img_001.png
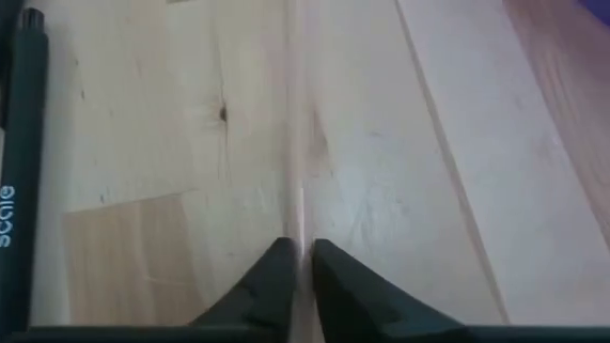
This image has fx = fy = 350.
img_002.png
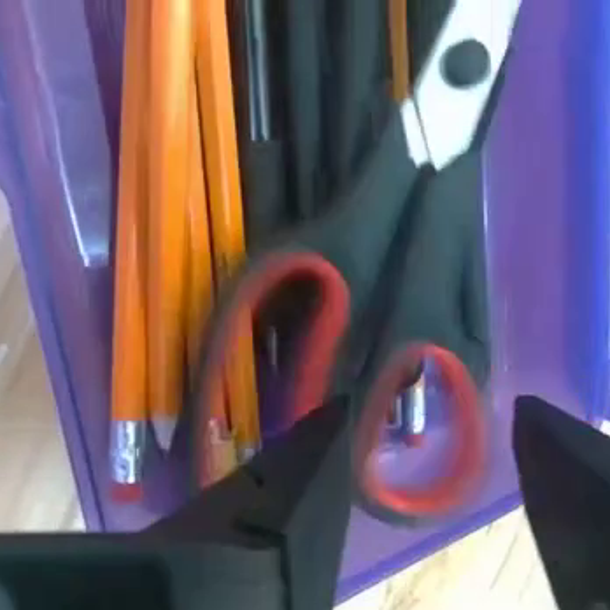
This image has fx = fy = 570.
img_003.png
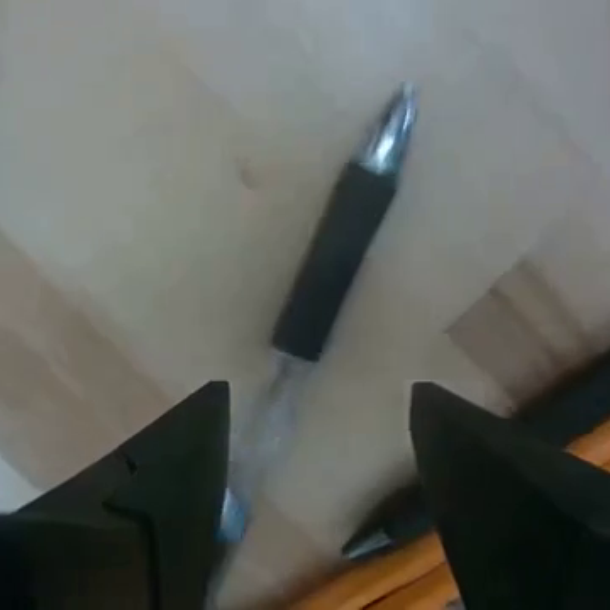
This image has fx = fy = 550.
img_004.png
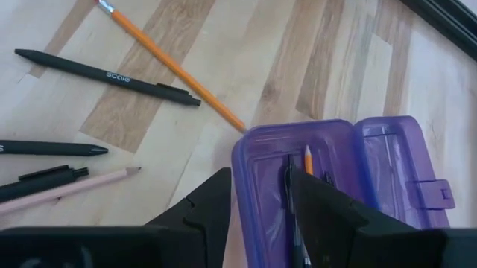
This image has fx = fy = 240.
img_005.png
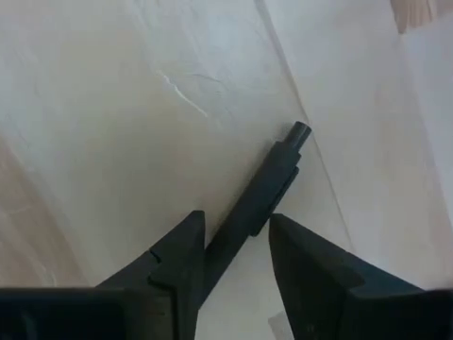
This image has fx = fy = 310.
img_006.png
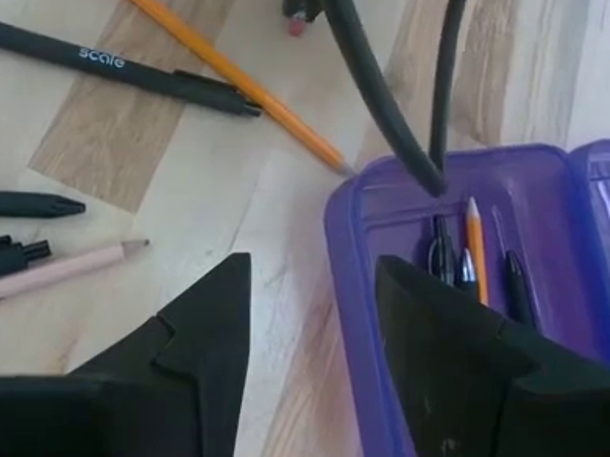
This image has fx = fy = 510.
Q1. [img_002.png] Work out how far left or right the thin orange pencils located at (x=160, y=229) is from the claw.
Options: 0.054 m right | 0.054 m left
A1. 0.054 m left

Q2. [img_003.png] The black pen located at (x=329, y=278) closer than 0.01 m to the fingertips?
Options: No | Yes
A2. No

